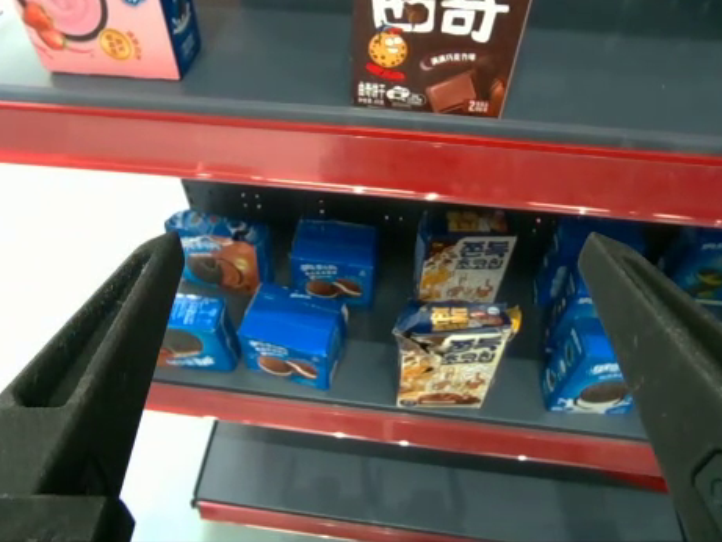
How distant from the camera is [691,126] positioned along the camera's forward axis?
1.006ft

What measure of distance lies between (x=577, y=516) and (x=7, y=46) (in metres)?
1.062

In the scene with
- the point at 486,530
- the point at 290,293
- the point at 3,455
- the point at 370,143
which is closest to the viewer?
the point at 3,455

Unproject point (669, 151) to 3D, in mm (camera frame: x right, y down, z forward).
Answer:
(171, -67, 293)

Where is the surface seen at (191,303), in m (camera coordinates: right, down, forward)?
(-0.208, 0.039, 0.618)

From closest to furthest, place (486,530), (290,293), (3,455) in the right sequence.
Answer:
(3,455) < (290,293) < (486,530)

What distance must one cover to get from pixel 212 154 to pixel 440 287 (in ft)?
1.339

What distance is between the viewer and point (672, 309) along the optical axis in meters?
0.102

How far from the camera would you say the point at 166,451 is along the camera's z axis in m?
1.078

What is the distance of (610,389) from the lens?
22.92 inches

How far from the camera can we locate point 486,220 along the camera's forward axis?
1.991 ft

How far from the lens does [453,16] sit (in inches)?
10.26

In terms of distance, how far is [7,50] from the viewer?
13.74 inches

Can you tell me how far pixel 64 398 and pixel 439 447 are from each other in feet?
1.972

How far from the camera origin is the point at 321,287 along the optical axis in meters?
0.692

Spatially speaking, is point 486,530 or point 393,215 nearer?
point 393,215

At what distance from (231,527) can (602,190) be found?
3.269 feet

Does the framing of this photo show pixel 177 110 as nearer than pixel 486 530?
Yes

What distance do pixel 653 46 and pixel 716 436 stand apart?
37.1 cm

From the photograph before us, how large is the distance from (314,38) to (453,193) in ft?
0.520

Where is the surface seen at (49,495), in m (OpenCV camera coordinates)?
(-0.041, 0.029, 0.064)

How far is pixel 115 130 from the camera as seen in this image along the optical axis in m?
0.318

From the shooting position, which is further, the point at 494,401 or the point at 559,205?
the point at 494,401
